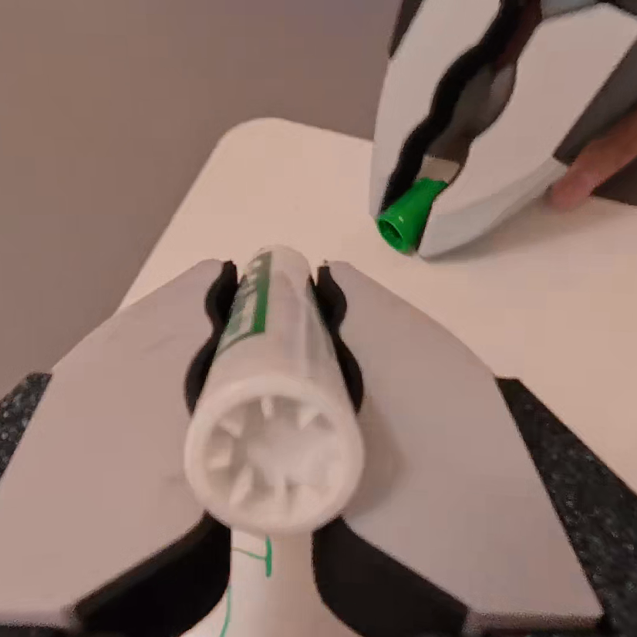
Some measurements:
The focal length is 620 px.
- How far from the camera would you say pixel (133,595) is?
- 64 mm
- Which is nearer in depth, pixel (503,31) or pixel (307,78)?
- pixel (503,31)
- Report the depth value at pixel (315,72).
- 287 mm
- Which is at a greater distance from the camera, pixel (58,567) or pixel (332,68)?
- pixel (332,68)
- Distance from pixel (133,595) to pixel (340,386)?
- 31 mm
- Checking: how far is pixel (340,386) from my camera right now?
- 68 mm
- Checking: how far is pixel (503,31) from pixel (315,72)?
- 105 mm
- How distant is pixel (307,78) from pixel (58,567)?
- 261 mm
